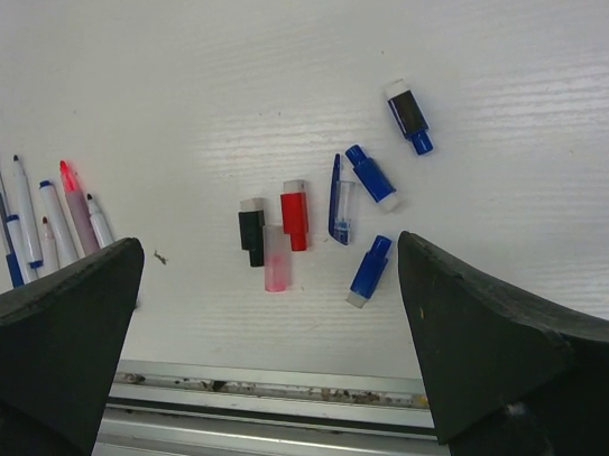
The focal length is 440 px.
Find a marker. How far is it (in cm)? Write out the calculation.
Position in the image: (33, 254)
Edges: (13, 162), (32, 267)
Apparent size = sqrt((32 - 13)**2 + (267 - 162)**2) = 107 px
True size ~ 8.2 cm
Distance from the camera = focal length * true size / apparent size = 440 * 8.2 / 107 = 33.7 cm
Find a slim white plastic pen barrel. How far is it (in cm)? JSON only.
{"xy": [65, 245], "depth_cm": 31.7}
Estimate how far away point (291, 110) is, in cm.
26.4
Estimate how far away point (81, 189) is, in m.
0.319
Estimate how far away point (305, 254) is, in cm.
26.1
